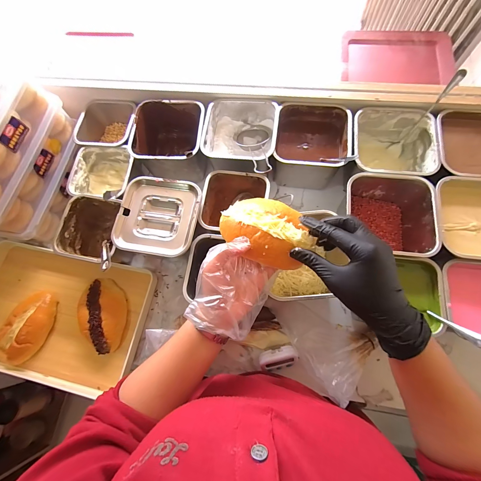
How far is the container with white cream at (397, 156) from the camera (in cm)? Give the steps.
Endpoints: (354, 141), (437, 141)
Actual size: about 16.1 cm
Size in pixels = 437 - 354 = 83 px
Focal length: about 250 px
Distance = focal length * actual size / size in pixels = 250 * 16.1 / 83 = 48.5 cm
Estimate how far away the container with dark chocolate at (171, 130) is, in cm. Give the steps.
Endpoints: (132, 129), (201, 129)
Actual size: about 14.6 cm
Size in pixels = 201 - 132 = 69 px
Distance = focal length * actual size / size in pixels = 250 * 14.6 / 69 = 52.9 cm
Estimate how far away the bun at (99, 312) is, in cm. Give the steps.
Endpoints: (102, 278), (102, 355)
Actual size: about 14.5 cm
Size in pixels = 355 - 278 = 77 px
Distance = focal length * actual size / size in pixels = 250 * 14.5 / 77 = 47.1 cm
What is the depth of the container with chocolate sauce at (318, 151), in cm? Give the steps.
Endpoints: (313, 104), (313, 189)
Actual size: about 17.1 cm
Size in pixels = 189 - 104 = 85 px
Distance = focal length * actual size / size in pixels = 250 * 17.1 / 85 = 50.3 cm
